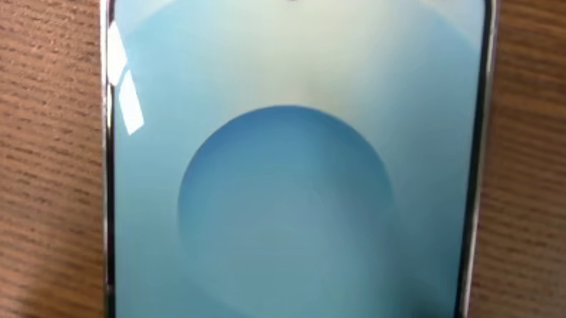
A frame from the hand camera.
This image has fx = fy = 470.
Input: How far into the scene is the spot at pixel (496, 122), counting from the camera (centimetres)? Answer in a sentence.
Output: The camera's distance to the spot at pixel (496, 122) comes out to 9.8 centimetres.
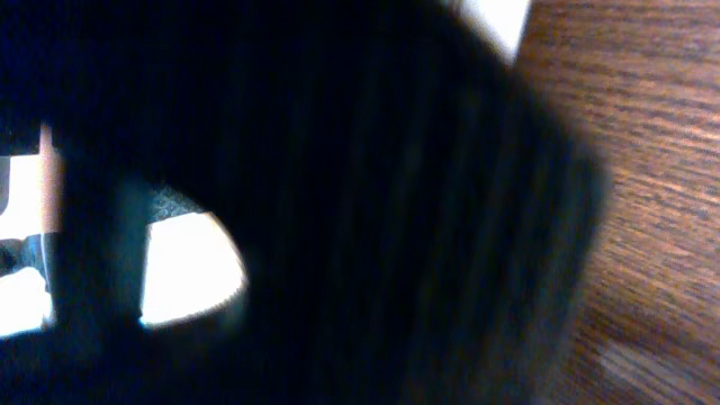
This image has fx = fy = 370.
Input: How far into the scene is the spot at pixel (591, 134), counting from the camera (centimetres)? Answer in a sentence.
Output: The camera's distance to the spot at pixel (591, 134) comes out to 6.2 centimetres.
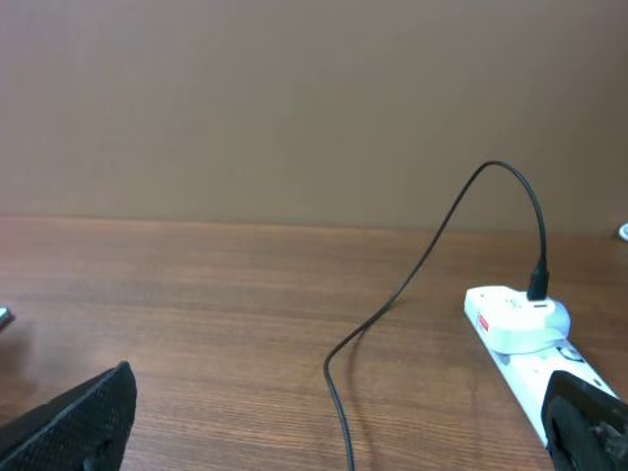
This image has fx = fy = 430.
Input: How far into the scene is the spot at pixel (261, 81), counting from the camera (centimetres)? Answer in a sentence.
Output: The camera's distance to the spot at pixel (261, 81) comes out to 57.9 centimetres.
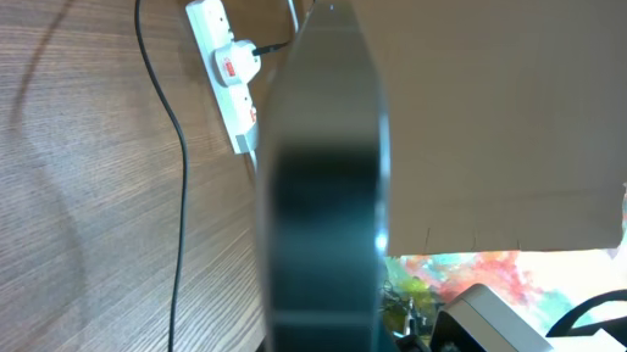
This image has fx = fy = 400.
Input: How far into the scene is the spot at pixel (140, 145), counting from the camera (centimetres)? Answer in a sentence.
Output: The camera's distance to the spot at pixel (140, 145) comes out to 39.7 centimetres.
